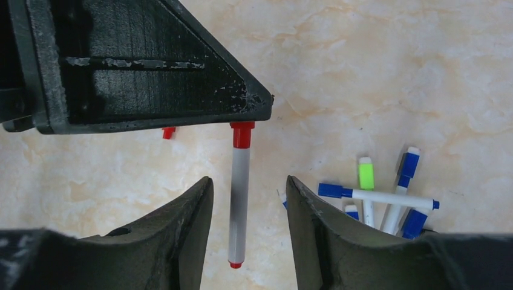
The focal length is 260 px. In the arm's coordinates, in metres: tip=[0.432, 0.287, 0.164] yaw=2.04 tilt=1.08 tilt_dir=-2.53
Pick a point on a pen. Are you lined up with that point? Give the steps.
Pen: pixel (238, 199)
Spot straight below the gripper: (249, 182)
Offset right in the image ≈ -0.002 m
Offset up in the image ≈ -0.009 m
Image right, in the arm's axes = (cos(yaw), sin(yaw)) = (cos(2.04), sin(2.04)) = (-0.452, 0.892)
Image up, in the arm's axes = (-sin(yaw), cos(yaw)) = (-0.892, -0.452)
Move = offset right * image right + offset up * image up = -0.002 * (-0.452, 0.892) + (-0.009) * (-0.892, -0.452) = (0.009, 0.002) m
Goal = tip + move = (0.432, 0.287) + (0.009, 0.002) = (0.441, 0.289) m
Length of the move = sqrt(0.009^2 + 0.002^2) = 0.009 m
Lined up (within 0.02 m)? 0.009 < 0.02, so yes
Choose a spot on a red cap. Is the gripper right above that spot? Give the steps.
Red cap: pixel (242, 133)
Spot straight below the gripper: (249, 182)
Offset right in the image ≈ 0.003 m
Offset up in the image ≈ 0.023 m
Image right, in the arm's axes = (cos(yaw), sin(yaw)) = (cos(2.04), sin(2.04)) = (-0.452, 0.892)
Image up, in the arm's axes = (-sin(yaw), cos(yaw)) = (-0.892, -0.452)
Move = offset right * image right + offset up * image up = 0.003 * (-0.452, 0.892) + 0.023 * (-0.892, -0.452) = (-0.022, -0.008) m
Goal = tip + move = (0.432, 0.287) + (-0.022, -0.008) = (0.410, 0.279) m
Length of the move = sqrt((-0.022)^2 + (-0.008)^2) = 0.023 m
Lined up (within 0.02 m)? 0.023 >= 0.02, so no
